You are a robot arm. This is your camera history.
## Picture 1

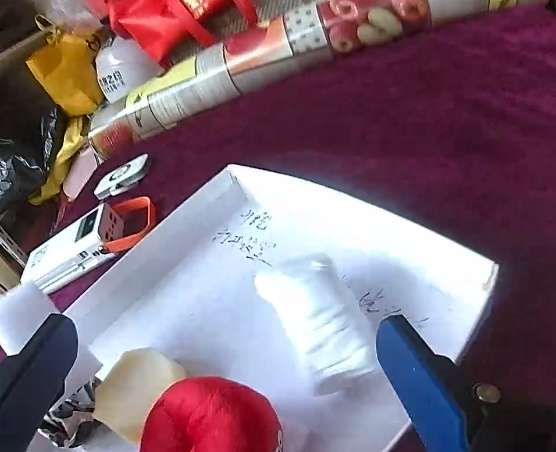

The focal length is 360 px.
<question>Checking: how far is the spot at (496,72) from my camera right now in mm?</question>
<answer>~305 millimeters</answer>
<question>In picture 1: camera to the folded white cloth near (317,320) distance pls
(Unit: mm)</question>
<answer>~173 millimeters</answer>
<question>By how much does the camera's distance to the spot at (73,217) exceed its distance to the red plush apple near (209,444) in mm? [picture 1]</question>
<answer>~387 millimeters</answer>
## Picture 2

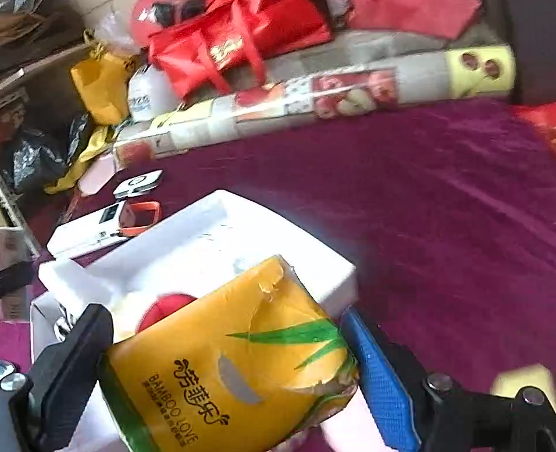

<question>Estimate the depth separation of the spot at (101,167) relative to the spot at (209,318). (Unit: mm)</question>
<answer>~875 millimeters</answer>
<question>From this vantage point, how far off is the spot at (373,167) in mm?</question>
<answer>~484 millimeters</answer>
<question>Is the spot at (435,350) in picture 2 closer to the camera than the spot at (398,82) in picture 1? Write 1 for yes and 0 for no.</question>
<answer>1</answer>
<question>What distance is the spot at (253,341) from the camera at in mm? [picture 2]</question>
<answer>~97 millimeters</answer>
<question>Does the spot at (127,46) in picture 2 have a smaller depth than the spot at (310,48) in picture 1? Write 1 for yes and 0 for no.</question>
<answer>0</answer>
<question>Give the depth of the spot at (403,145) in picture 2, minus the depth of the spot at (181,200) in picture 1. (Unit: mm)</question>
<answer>113 millimeters</answer>
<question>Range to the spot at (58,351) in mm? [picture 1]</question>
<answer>~86 millimeters</answer>
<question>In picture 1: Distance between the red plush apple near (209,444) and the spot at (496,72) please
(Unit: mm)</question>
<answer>~405 millimeters</answer>
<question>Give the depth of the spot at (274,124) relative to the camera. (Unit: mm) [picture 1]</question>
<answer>~424 millimeters</answer>
